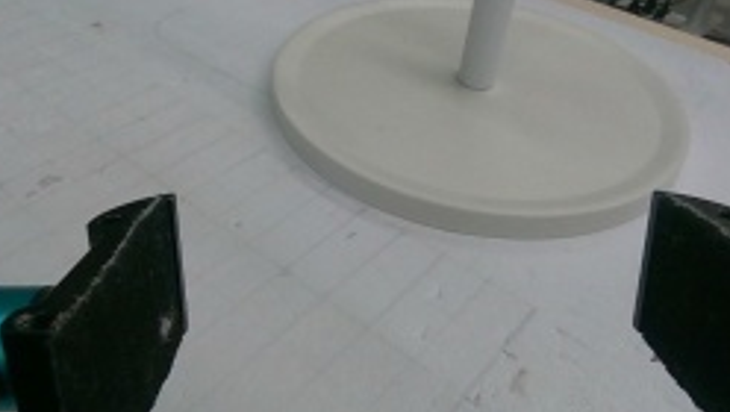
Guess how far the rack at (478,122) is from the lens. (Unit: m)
0.298
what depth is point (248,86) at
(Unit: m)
0.329
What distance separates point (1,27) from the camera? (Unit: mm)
354
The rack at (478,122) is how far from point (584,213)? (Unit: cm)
6.9
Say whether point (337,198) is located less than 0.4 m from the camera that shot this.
Yep
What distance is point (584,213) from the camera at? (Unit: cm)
25.5
